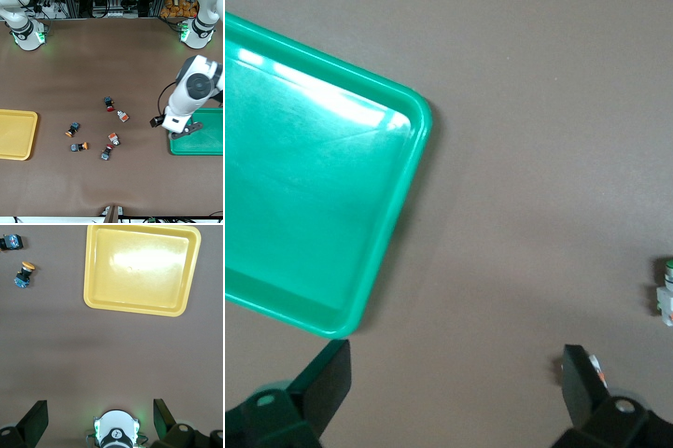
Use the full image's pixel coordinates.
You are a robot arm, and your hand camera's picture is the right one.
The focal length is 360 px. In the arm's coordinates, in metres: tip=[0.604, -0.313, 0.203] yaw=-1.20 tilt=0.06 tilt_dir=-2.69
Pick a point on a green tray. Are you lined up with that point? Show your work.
Green tray: pixel (281, 178)
Spot straight below the gripper: (469, 261)
Error right in the picture ≈ -0.180 m
Error up in the picture ≈ 0.085 m
Picture right, in the arm's axes = (cos(yaw), sin(yaw)) = (cos(-1.20), sin(-1.20)) = (0.362, -0.932)
Picture up, in the arm's axes = (-sin(yaw), cos(yaw)) = (0.932, 0.362)
Move = error right × picture right + error up × picture up = -0.180 × (0.362, -0.932) + 0.085 × (0.932, 0.362) = (0.014, 0.199) m
Goal = tip + move = (0.604, -0.313) + (0.014, 0.199) = (0.618, -0.114) m
Length of the move = √(0.014² + 0.199²) = 0.199 m
Lined up (within 0.02 m)? 0.199 ≥ 0.02, so no
